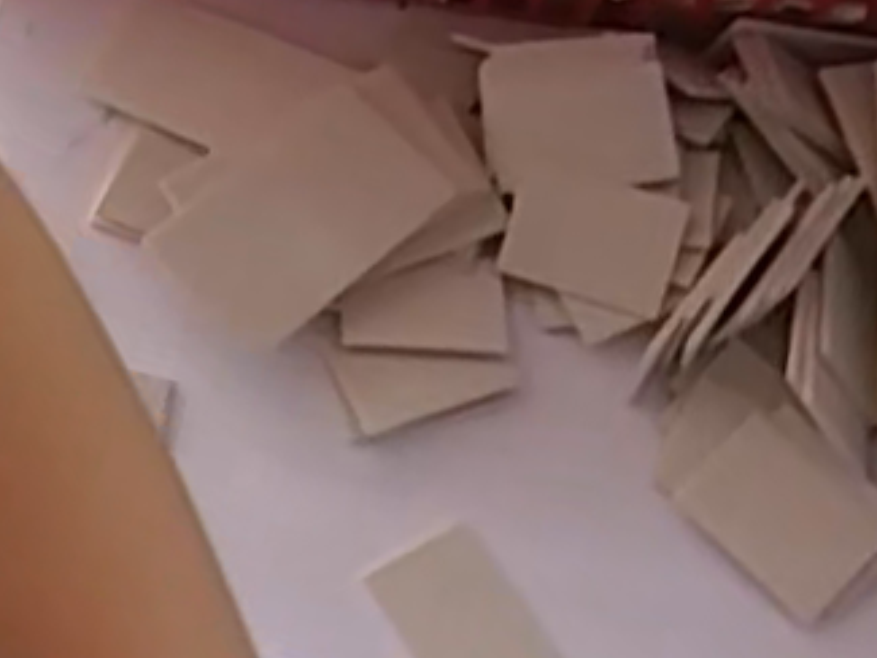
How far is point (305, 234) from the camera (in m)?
0.553
